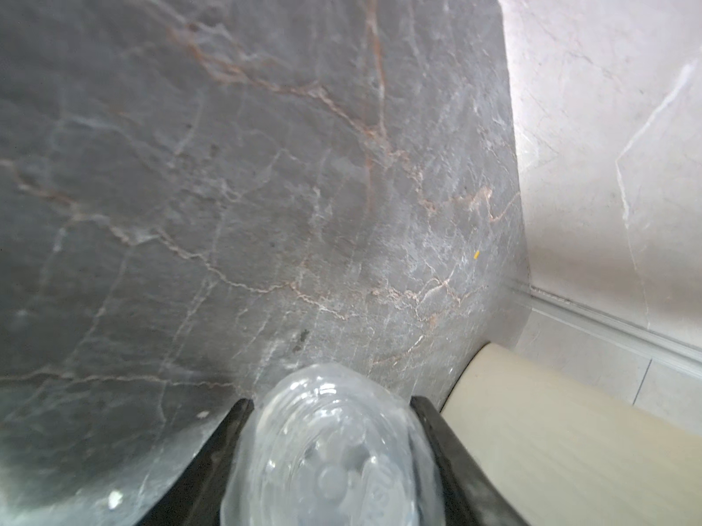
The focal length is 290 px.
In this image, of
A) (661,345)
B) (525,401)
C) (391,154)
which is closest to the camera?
(391,154)

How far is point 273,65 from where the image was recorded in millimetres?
70

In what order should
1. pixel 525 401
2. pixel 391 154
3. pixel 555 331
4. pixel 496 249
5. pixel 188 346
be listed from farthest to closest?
pixel 555 331, pixel 525 401, pixel 496 249, pixel 391 154, pixel 188 346

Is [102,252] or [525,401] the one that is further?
[525,401]

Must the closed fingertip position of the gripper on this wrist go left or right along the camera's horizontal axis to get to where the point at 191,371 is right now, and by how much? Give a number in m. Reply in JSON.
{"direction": "left", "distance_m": 0.039}

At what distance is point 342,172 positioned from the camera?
0.100 meters

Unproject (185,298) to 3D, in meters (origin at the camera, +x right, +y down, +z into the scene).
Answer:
(-0.043, 0.008, 0.074)

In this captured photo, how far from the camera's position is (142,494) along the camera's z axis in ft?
0.276

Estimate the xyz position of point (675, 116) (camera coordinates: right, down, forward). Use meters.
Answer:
(0.197, -0.084, 0.188)

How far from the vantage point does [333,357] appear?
13.4cm

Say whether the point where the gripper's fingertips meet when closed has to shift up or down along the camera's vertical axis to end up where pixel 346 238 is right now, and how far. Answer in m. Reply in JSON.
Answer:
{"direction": "up", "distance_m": 0.055}

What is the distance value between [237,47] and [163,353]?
7.2cm

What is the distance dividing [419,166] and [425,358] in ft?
0.475

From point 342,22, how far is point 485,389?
12.79 inches

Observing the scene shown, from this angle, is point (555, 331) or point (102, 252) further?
point (555, 331)

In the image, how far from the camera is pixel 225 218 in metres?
0.074

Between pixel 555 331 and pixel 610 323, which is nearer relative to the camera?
pixel 610 323

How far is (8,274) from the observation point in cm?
4.8

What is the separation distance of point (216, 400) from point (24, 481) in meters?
0.042

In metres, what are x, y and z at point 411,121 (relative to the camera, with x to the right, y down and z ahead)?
(0.024, -0.054, 0.119)

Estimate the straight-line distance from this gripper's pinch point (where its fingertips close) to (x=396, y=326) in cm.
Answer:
8.4

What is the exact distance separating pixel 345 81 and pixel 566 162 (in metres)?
0.257

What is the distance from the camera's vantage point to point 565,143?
0.798 feet

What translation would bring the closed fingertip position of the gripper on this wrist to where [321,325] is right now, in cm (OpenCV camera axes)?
(-0.6, -2.3, 2.4)

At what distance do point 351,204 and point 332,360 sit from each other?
2.64 inches

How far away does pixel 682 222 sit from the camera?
265 millimetres

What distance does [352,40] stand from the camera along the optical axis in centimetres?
8.5
